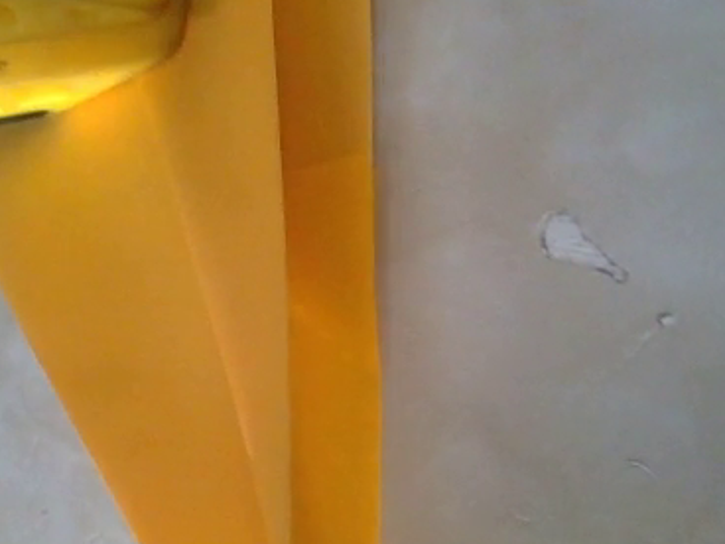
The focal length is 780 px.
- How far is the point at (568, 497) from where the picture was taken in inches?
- 3.7 inches.
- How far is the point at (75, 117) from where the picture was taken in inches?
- 5.9 inches.
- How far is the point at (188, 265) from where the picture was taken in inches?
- 5.1 inches.
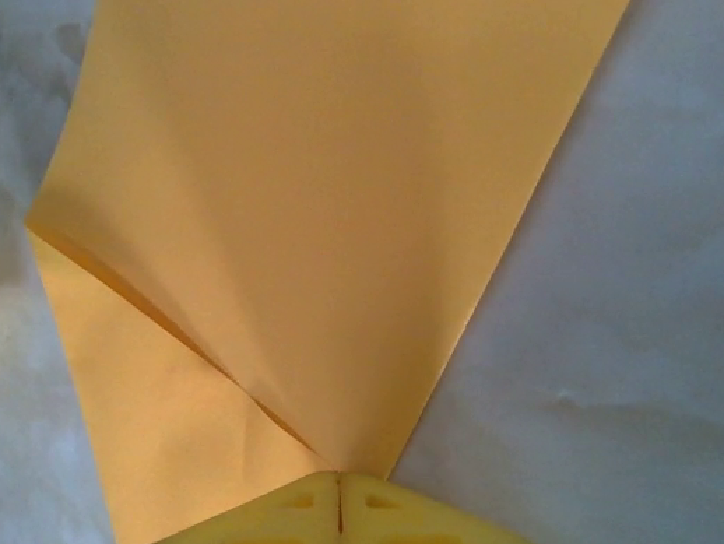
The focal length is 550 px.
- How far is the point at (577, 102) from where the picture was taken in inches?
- 2.8 inches.
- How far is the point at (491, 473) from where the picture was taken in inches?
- 3.2 inches.
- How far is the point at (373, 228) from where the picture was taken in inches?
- 3.4 inches.
